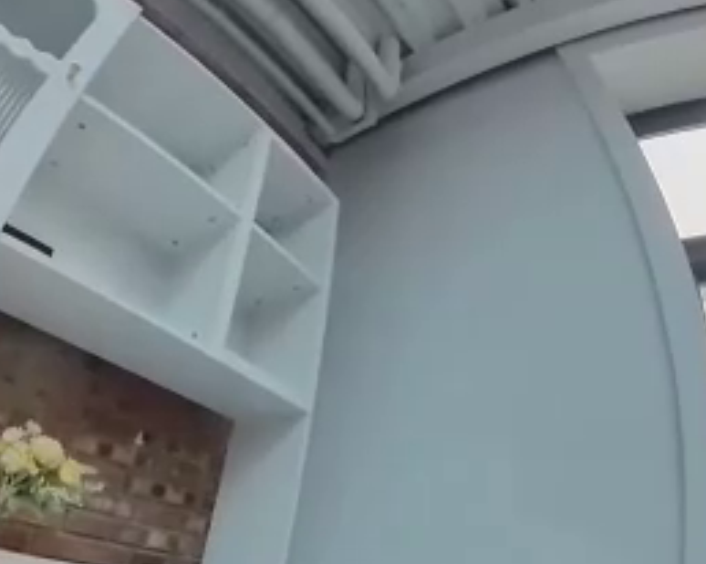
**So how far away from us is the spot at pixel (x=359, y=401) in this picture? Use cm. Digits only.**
121.3

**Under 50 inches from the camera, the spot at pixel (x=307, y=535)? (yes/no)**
Yes

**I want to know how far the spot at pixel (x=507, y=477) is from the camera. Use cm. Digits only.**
91.3

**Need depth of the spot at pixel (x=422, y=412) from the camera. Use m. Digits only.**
1.109

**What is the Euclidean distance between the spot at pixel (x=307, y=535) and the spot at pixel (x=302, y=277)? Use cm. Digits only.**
70.5

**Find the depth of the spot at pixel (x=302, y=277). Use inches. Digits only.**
39.6

